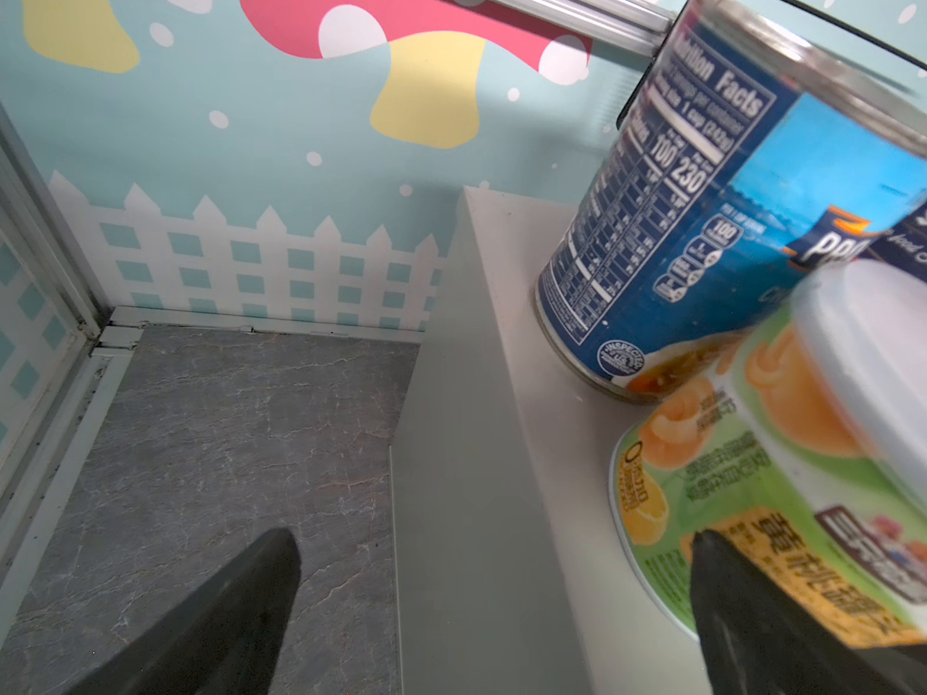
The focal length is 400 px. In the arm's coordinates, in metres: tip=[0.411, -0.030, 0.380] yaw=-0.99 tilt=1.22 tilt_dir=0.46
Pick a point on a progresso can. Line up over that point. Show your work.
Progresso can: at (771, 159)
Where the gripper would land: (358, 672)
Gap right in the picture ~ 0.048 m
Gap up in the picture ~ 0.066 m
Picture right, in the arm's axes = (cos(yaw), sin(yaw)) = (cos(-0.99), sin(-0.99)) = (0.549, -0.836)
Picture up, in the arm's axes = (-sin(yaw), cos(yaw)) = (0.836, 0.549)
Move = gap right * picture right + gap up * picture up = 0.048 * (0.549, -0.836) + 0.066 * (0.836, 0.549) = (0.082, -0.004) m
Goal = tip + move = (0.411, -0.030) + (0.082, -0.004) = (0.493, -0.034) m
Distance to move = sqrt(0.082**2 + (-0.004)**2) = 0.082 m
Already lined up (within 0.02 m)? 0.082 >= 0.02, so no
